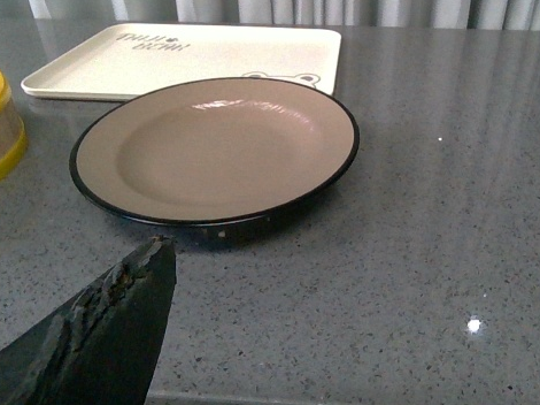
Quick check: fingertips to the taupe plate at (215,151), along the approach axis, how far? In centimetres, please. ~27.1 cm
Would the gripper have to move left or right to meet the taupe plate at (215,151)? left
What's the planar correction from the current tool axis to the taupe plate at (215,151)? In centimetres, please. left by 9.6 cm, down by 13.6 cm
